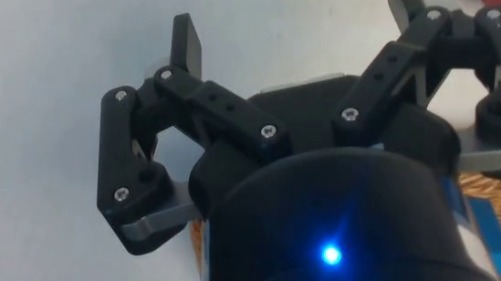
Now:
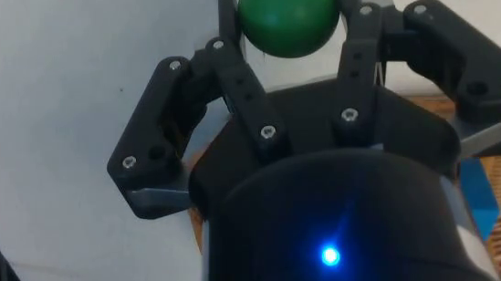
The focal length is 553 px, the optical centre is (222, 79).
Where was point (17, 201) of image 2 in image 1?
[11, 231]
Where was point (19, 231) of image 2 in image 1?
[11, 262]
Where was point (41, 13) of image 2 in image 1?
[51, 41]
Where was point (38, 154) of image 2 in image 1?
[37, 184]
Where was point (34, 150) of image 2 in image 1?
[32, 180]
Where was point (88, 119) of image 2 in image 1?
[92, 149]
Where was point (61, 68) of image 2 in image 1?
[67, 97]
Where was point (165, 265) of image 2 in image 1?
out of view
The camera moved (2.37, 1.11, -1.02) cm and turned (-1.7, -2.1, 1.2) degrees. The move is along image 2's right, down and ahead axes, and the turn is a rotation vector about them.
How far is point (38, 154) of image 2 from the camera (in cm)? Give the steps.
Same point in image 1: (37, 184)
Lens distortion: small
Corrected for the turn = (37, 184) rotated by (1.7, 2.1, -1.2) degrees = (62, 170)
Disparity in x = 62 - 38 = 24 px
Pixels from centre = 62 - 222 = -160 px
Depth = (focal length * move right - pixels from centre * move ahead) / disparity = (553 * 2.37 - (-160) * (-1.02)) / 24 = (1310.61 - 163.2) / 24 = 1147.41 / 24 = 47.8 cm
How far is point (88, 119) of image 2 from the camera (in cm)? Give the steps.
Same point in image 1: (92, 149)
Lens distortion: small
Corrected for the turn = (92, 149) rotated by (1.7, 2.1, -1.2) degrees = (115, 134)
Disparity in x = 115 - 88 = 27 px
Pixels from centre = 115 - 222 = -107 px
Depth = (focal length * move right - pixels from centre * move ahead) / disparity = (553 * 2.37 - (-107) * (-1.02)) / 27 = (1310.61 - 109.14) / 27 = 1201.47 / 27 = 44.5 cm
